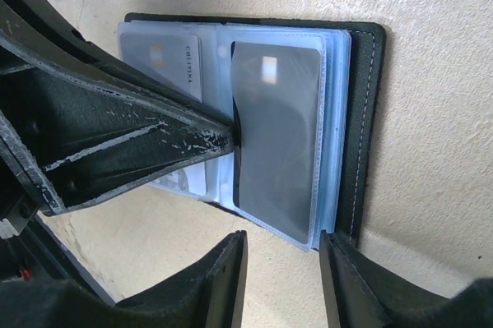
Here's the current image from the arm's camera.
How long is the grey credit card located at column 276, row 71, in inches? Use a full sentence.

The estimated length of the grey credit card located at column 276, row 71 is 3.4 in.

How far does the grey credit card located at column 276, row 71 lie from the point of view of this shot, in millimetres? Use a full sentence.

Along the camera's viewing axis, the grey credit card located at column 276, row 71 is 152 mm out.

